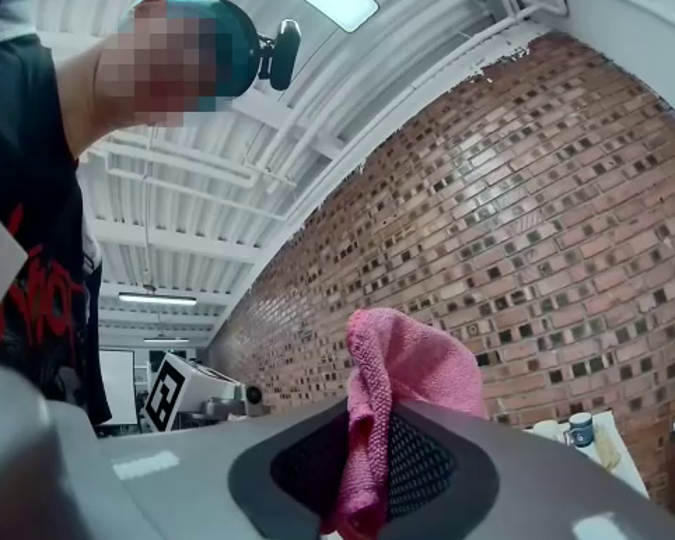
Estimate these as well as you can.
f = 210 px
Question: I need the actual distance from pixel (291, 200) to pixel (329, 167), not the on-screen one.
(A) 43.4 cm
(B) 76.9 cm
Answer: (B) 76.9 cm

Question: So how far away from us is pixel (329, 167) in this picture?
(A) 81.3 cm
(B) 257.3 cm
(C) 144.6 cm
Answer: (C) 144.6 cm

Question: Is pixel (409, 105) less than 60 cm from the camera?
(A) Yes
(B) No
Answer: (B) No

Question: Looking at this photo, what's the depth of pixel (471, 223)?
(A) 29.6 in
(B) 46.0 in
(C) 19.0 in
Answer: (A) 29.6 in

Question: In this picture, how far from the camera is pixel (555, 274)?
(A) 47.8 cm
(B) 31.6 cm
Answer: (A) 47.8 cm

